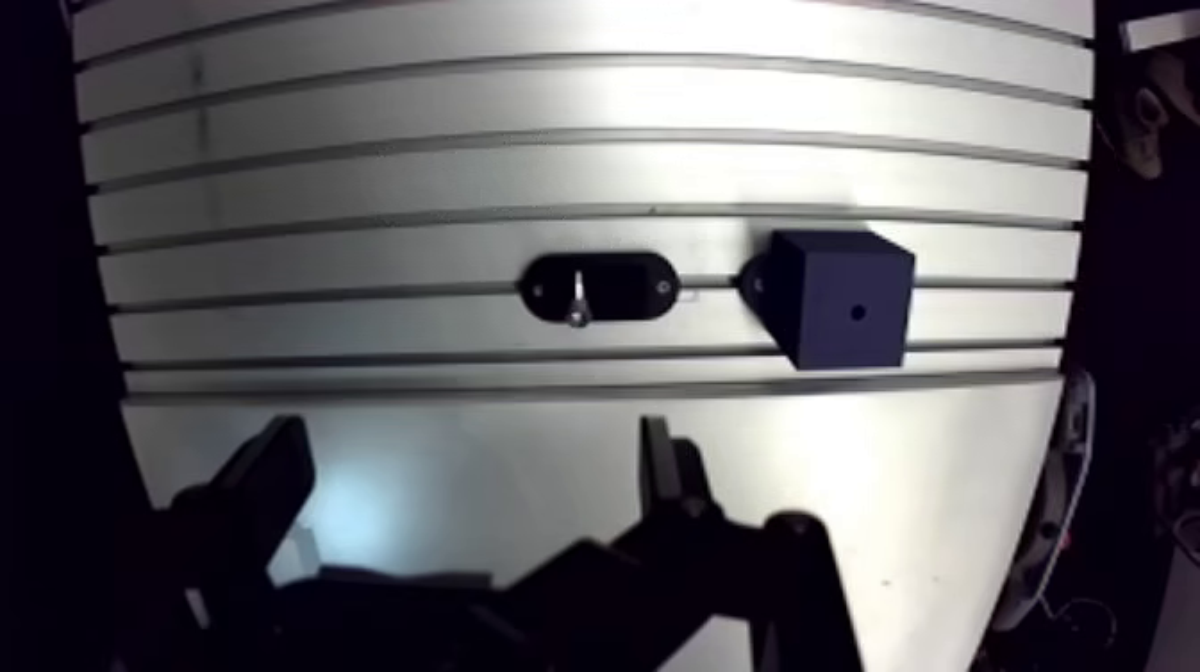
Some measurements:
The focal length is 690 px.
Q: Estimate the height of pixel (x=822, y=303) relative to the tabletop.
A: 6.6 cm.
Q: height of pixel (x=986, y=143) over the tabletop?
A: 0.0 cm.
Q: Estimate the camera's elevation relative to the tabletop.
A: 44.7 cm.
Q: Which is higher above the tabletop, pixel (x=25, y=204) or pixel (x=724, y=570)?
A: Pixel (x=724, y=570).
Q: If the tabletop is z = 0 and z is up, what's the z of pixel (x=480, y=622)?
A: 37.4 cm.
